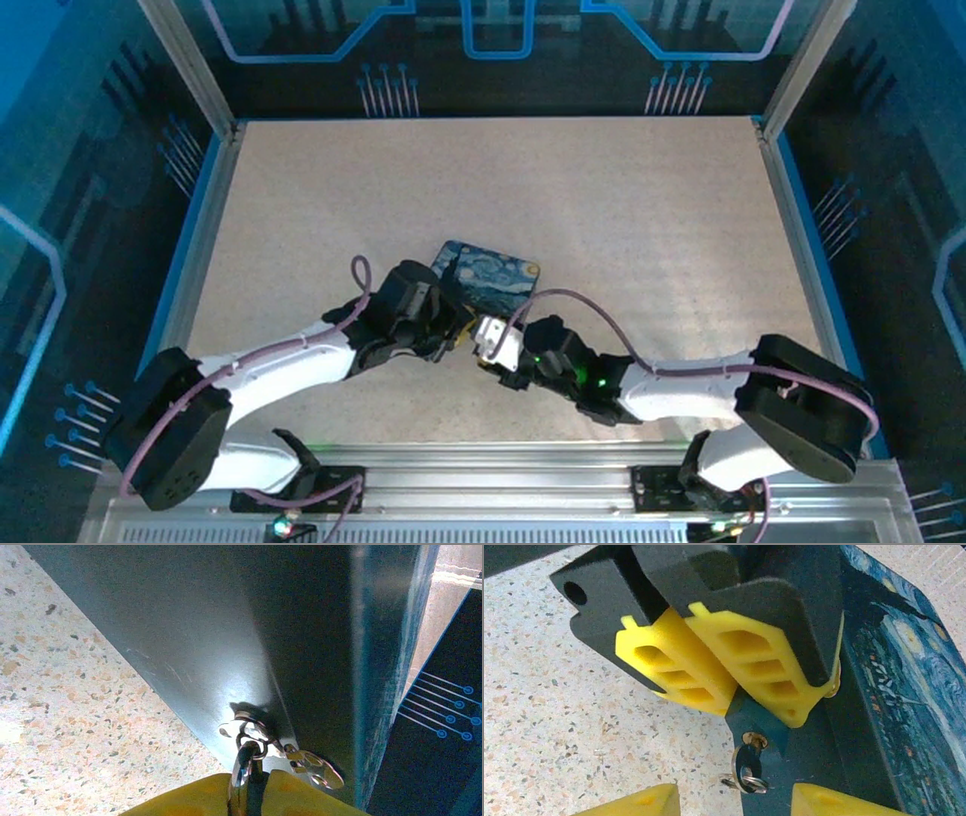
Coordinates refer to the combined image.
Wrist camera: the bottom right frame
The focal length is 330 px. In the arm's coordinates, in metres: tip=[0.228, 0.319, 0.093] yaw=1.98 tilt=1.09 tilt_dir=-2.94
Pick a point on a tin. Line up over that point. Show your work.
Tin: at (895, 684)
Spot straight below the gripper: (735, 799)
Error right in the image ~ 0.062 m
Error up in the image ~ 0.045 m
Image right, in the arm's axes = (cos(yaw), sin(yaw)) = (cos(1.98), sin(1.98)) = (-0.398, 0.917)
Image up, in the arm's axes = (-sin(yaw), cos(yaw)) = (-0.917, -0.398)
Move = error right * image right + error up * image up = 0.062 * (-0.398, 0.917) + 0.045 * (-0.917, -0.398) = (-0.066, 0.039) m
New position = tip + move = (0.228, 0.319) + (-0.066, 0.039) = (0.162, 0.358) m
Distance to move = sqrt((-0.066)**2 + 0.039**2) = 0.077 m
Lined up before moving (within 0.02 m)? 0.077 >= 0.02, so no
